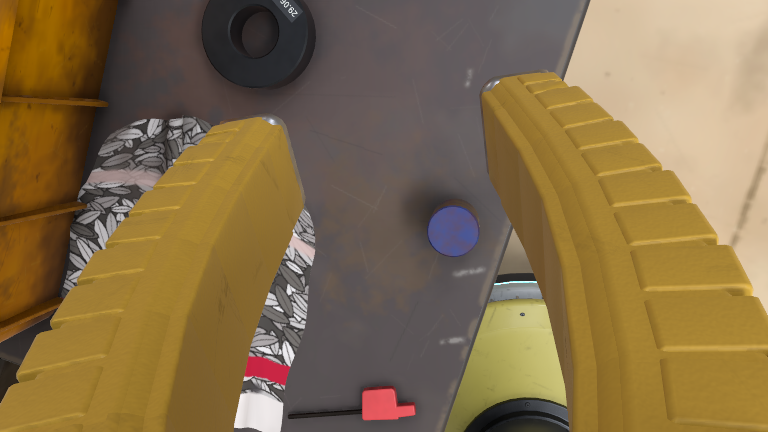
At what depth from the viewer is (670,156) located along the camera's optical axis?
1.000m

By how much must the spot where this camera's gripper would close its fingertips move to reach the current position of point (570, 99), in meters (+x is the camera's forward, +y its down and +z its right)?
(-0.031, -0.008, 0.039)

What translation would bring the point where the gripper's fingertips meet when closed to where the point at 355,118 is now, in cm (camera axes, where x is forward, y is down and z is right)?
(21.3, -4.1, -1.8)

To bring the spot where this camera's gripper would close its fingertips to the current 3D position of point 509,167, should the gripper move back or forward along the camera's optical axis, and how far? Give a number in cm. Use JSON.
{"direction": "back", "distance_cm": 2.9}

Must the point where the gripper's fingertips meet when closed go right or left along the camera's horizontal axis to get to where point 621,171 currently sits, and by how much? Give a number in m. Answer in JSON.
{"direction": "right", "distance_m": 0.039}

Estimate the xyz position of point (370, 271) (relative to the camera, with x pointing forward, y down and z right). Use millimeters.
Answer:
(392, 35, -8)

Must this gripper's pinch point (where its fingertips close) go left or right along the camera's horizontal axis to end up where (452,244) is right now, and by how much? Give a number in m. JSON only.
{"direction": "right", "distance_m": 0.037}

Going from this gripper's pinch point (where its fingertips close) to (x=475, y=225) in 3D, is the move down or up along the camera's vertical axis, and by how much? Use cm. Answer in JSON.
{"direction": "down", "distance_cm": 2.3}

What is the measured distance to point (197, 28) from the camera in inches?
15.23

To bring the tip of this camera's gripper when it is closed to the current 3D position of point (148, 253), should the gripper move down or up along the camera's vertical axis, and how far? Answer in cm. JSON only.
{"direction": "down", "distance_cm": 2.4}

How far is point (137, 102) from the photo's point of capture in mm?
399

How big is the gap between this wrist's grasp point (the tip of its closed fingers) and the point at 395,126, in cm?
21.3

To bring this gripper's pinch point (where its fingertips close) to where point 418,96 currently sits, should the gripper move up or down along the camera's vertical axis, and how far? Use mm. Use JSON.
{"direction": "up", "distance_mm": 53}

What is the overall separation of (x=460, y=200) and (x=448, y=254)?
39mm

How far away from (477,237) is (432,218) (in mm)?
27

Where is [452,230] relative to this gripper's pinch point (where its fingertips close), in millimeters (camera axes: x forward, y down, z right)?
(179, 25, 37)

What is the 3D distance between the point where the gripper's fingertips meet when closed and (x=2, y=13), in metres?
0.221

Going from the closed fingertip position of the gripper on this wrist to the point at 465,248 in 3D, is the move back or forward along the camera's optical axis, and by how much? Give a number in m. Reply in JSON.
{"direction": "forward", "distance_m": 0.179}

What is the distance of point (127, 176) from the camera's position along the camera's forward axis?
0.406 meters

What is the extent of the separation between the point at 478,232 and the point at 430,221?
1.06 inches
